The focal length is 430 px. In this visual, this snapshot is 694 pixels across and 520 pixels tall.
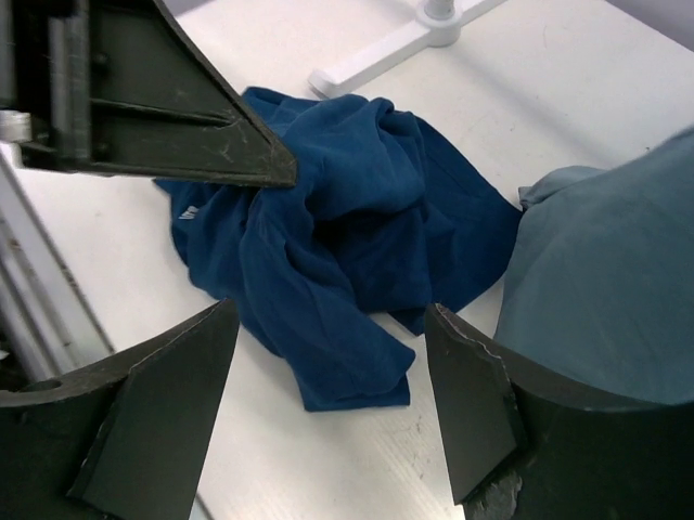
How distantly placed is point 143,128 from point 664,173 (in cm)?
20.7

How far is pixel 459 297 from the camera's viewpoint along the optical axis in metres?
0.36

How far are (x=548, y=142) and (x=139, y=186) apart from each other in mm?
422

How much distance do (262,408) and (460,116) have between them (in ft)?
1.17

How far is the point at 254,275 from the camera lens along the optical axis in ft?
0.79

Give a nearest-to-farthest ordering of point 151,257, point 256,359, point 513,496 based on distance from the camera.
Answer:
1. point 513,496
2. point 256,359
3. point 151,257

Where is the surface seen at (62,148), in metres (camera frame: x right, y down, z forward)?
(-0.093, -0.038, 0.137)

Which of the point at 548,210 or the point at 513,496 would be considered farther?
the point at 548,210

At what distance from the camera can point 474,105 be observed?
46.6 centimetres

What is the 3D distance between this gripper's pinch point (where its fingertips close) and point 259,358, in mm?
215

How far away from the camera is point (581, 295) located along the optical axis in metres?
0.22

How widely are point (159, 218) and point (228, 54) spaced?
0.761ft

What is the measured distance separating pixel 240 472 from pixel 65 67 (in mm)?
279

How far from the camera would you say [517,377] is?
0.279ft

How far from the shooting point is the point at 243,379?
1.113 ft

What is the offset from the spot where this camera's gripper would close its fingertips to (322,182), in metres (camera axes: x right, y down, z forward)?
(-0.008, -0.066, 0.099)

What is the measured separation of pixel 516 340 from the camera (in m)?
0.26

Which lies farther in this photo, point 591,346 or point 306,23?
point 306,23

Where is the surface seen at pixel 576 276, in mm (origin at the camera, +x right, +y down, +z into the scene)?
(118, 5, 218)

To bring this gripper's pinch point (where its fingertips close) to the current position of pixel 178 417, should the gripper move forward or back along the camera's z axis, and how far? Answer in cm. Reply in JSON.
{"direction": "back", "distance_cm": 4.9}

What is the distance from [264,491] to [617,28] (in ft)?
2.10

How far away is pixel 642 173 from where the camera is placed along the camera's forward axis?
0.19 metres

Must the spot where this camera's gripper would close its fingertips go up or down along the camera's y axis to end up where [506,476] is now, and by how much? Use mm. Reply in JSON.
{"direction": "down", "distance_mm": 22}

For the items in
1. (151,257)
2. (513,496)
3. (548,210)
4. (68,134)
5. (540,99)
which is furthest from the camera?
(540,99)

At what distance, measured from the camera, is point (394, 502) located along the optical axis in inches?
11.91

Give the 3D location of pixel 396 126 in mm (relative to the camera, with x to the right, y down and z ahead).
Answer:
(36, -104, 314)
